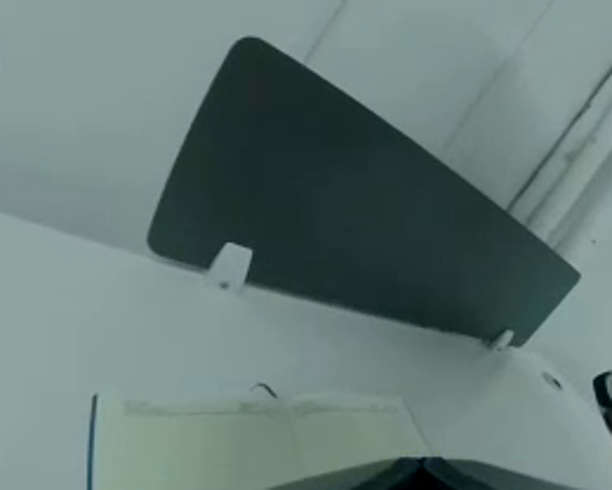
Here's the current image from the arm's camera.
- How far does the notebook near 229,453 lie from the point of view of this shot? Round it.
- 25 cm
- Taking depth into account, what's the distance between the surface at 328,281 and the notebook near 229,453? Round it.
- 26 cm
- What's nearer the camera in this picture, the surface at 257,114 or the surface at 309,345?
- the surface at 257,114
- How far do you reckon the surface at 309,345 is from the surface at 285,328? Round it.
- 3 cm
- Determine whether the surface at 406,272 is positioned farther from the camera than the surface at 519,302. (Y/N)
- N
- Camera distance of the surface at 328,281? Round it.
- 47 cm
- What distance separates the surface at 236,10 from the camera? Round it.
- 40 cm
- How far does the surface at 285,328 lie from the point of view of this shot? Round it.
- 43 cm
